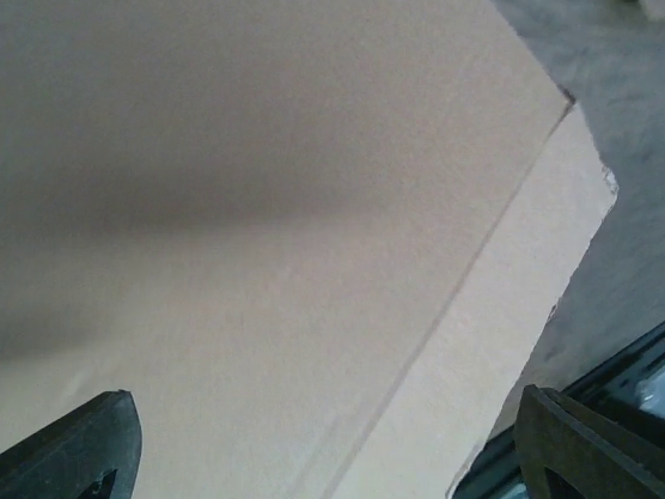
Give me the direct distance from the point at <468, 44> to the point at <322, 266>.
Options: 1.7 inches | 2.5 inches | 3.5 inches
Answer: 3.5 inches
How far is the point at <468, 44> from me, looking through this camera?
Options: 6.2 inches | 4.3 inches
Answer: 6.2 inches
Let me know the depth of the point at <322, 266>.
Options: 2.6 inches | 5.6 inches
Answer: 5.6 inches
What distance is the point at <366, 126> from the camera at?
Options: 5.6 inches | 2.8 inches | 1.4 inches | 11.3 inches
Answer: 5.6 inches
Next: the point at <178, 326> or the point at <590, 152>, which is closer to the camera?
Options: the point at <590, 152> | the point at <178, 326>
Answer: the point at <178, 326>
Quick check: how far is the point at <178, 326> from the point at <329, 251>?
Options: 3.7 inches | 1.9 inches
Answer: 1.9 inches
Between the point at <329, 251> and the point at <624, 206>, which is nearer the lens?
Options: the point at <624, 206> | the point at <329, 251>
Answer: the point at <329, 251>
